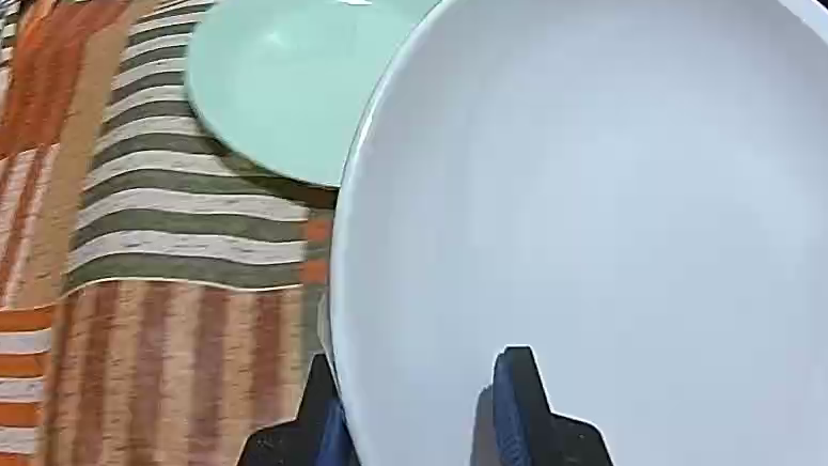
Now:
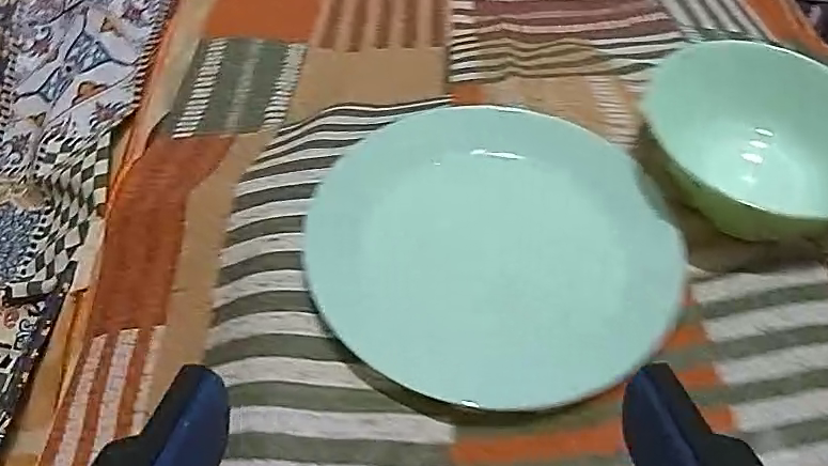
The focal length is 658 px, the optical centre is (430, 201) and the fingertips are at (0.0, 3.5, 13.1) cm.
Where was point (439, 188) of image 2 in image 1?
[308, 26]
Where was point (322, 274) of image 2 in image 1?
[199, 86]
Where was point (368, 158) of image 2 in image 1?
[244, 0]
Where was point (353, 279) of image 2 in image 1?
[227, 93]
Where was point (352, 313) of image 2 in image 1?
[224, 115]
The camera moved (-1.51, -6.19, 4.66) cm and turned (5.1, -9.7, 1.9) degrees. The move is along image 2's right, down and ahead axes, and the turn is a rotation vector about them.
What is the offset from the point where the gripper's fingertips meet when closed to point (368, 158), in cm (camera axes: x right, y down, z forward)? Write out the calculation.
In image 1: (244, 0)
Lens distortion: too large to triangulate
Depth by eye ≈ 34.9 cm
Right of the camera = (x - centre x) × depth / focal length = (368 - 430) × 34.9 / 658 = -3.3 cm
Down from the camera = (y - centre y) × depth / focal length = (158 - 201) × 34.9 / 658 = -2.3 cm
From the fingertips = (right, down, depth) - fingertips = (-3.3, -2.3, 34.9) - (0.0, 3.5, 13.1) = (-3.3, -5.8, 21.8) cm
Between the fingers? no
